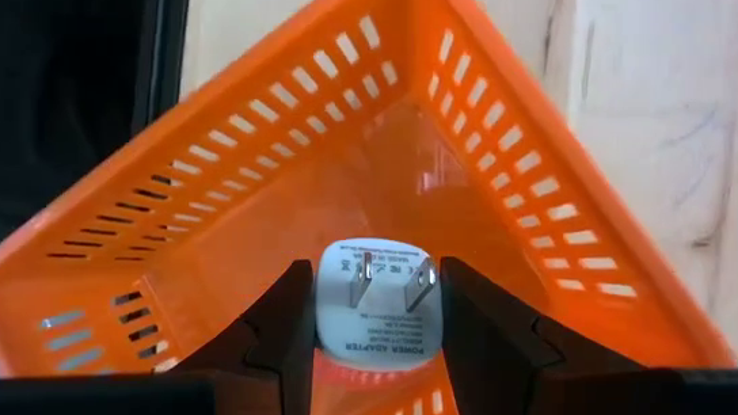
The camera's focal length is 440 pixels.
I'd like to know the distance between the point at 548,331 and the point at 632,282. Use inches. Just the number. 1.6
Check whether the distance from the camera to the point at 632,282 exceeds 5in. No.
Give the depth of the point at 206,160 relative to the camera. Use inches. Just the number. 5.0
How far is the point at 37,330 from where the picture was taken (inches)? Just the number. 4.8
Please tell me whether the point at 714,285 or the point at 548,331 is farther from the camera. point at 714,285
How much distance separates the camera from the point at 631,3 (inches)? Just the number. 5.8
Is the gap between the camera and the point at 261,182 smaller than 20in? Yes.
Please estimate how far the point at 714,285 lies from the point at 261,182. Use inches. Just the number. 5.9
